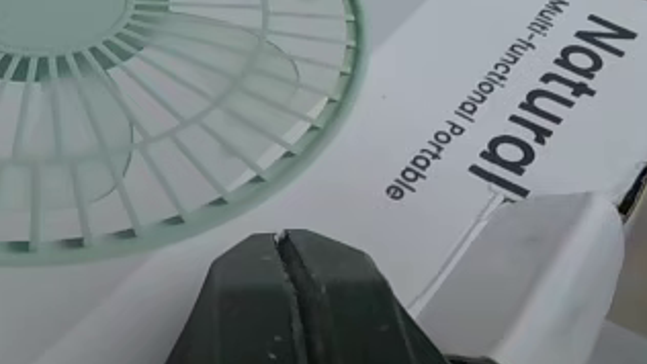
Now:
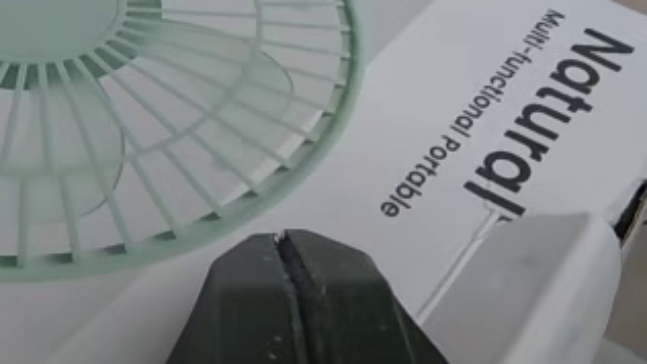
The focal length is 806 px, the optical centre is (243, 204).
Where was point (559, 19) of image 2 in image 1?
[563, 6]
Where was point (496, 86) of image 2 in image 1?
[500, 72]
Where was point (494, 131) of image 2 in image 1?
[498, 116]
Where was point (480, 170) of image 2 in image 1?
[484, 154]
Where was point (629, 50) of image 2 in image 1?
[633, 35]
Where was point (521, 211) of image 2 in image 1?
[524, 193]
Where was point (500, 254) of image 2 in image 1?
[504, 235]
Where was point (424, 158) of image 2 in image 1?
[429, 143]
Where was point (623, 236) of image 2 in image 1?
[626, 213]
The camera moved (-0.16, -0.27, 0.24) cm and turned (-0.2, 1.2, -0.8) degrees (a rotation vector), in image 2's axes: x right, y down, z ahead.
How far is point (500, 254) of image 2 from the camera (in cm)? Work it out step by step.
In image 1: (504, 235)
Lens distortion: small
Corrected for the turn = (504, 235) rotated by (0.2, -1.2, 0.8) degrees = (485, 235)
Disparity in y = 235 - 254 = -19 px
Pixels from centre = 235 - 204 = 31 px
Depth = (focal length * move down - pixels from centre * move ahead) / disparity = (806 * (-0.27) - 31 * 0.24) / (-19) = (-217.62 - 7.44) / (-19) = -225.06 / (-19) = 11.8 cm
